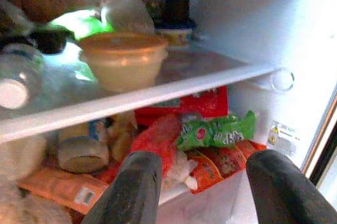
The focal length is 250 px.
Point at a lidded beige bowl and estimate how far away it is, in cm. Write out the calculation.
Pixel: (123, 58)
Edges: (85, 62), (162, 62)
Apparent size = 162 − 85 = 77 px
Actual size ≈ 10.0 cm
Distance from the camera = focal length × actual size / apparent size = 250 × 10.0 / 77 = 32.5 cm
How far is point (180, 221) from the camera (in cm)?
55.5
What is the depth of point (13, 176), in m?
0.277
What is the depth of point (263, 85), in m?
0.515
